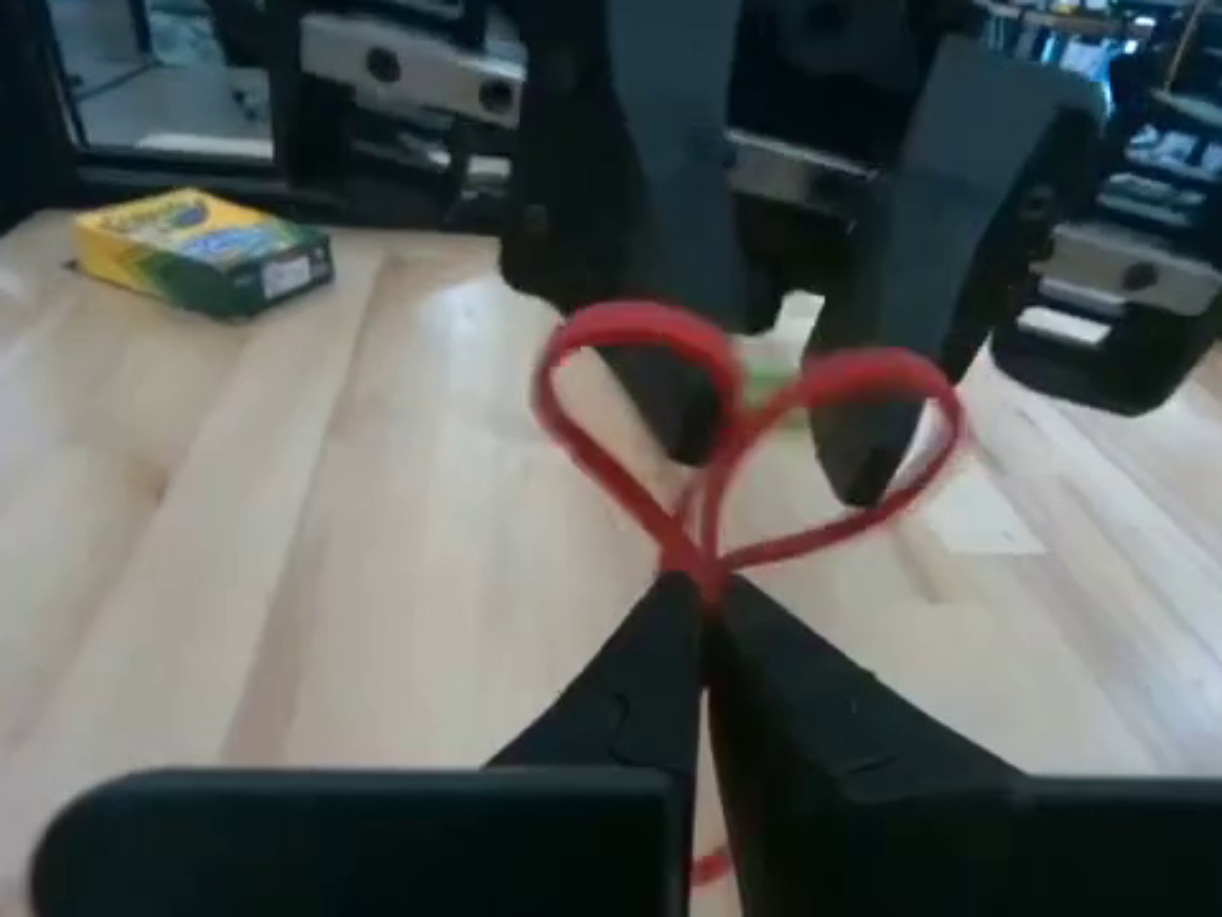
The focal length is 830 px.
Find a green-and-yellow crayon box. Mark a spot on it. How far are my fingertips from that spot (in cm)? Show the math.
Where the fingertips would meet: pixel (713, 603), depth ≈ 10.9 cm
Green-and-yellow crayon box: pixel (187, 245), depth ≈ 39.2 cm
Forward = object depth - fingertip depth = 39.2 - 10.9 = 28.3 cm
Right of the fingertips ≈ -22.4 cm
Down from the fingertips ≈ -12.3 cm
Straight-line distance = sqrt(forward^2 + right^2 + down^2) = sqrt(28.3^2 + (-22.4)^2 + (-12.3)^2) = 38.1 cm
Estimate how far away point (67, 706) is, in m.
0.208
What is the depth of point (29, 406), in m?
0.314
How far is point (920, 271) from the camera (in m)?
0.110
